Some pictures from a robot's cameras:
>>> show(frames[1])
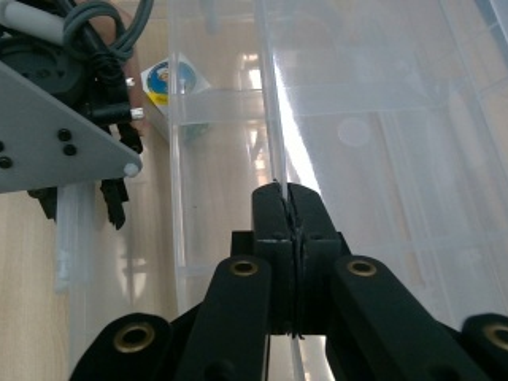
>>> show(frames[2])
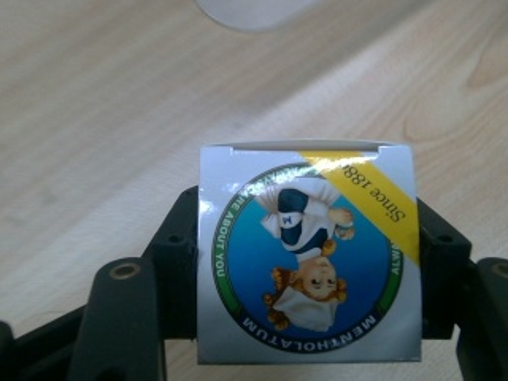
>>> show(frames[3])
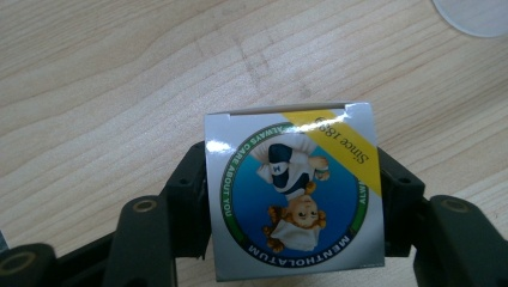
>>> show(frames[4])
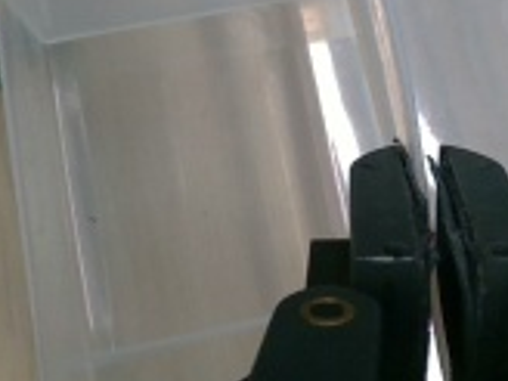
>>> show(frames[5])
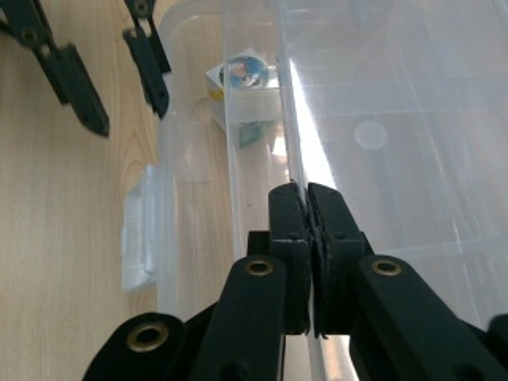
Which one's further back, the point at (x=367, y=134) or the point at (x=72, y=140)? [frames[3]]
point at (x=72, y=140)
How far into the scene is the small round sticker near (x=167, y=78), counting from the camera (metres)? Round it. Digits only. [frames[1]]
0.27
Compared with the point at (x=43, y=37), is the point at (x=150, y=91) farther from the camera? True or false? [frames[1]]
True
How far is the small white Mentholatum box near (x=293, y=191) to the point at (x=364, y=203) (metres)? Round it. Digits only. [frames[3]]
0.02
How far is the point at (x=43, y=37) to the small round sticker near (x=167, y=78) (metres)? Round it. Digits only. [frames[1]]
0.13
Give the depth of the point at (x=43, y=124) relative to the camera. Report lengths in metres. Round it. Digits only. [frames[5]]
0.32
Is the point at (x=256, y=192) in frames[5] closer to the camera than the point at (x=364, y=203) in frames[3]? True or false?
False
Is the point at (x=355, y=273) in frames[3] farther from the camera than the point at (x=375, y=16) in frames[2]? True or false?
False
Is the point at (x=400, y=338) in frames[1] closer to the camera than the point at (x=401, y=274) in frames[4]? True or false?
True
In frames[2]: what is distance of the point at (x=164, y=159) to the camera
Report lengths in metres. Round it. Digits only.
0.15
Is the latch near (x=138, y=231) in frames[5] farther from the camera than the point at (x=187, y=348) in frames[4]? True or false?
False
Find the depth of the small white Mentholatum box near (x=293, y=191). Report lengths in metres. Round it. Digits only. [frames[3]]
0.07
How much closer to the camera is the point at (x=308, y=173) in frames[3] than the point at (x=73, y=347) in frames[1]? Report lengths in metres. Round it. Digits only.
0.18
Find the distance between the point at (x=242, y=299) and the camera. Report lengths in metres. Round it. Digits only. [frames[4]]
0.28
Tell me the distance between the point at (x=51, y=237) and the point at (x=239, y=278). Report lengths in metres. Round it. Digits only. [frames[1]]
0.27
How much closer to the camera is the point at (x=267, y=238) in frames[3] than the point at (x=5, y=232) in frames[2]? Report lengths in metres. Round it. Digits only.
0.07
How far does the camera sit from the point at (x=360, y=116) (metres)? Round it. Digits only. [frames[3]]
0.07
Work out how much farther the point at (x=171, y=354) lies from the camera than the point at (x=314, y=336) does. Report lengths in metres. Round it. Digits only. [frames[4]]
0.21
